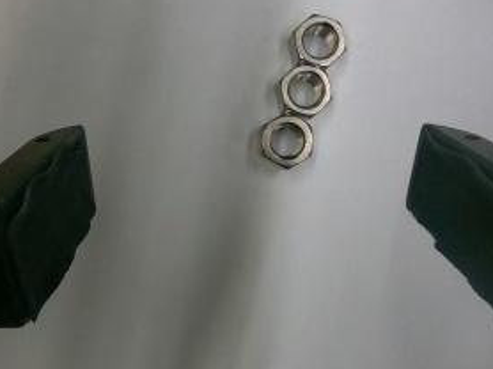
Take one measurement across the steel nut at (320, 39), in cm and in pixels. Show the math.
Physical size ≈ 2.1 cm
Endpoints: (320, 16), (320, 66)
Size in pixels = 66 − 16 = 50 px
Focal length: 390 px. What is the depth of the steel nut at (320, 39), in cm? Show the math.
Distance from the camera = focal length × physical size / size in pixels = 390 × 2.1 / 50 = 16.4 cm
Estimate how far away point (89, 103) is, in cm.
16.9
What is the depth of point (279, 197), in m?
0.172
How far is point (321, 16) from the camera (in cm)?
16.1
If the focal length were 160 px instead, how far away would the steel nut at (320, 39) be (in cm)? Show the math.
Distance from the camera = focal length × physical size / size in pixels = 160 × 2.1 / 50 = 6.7 cm
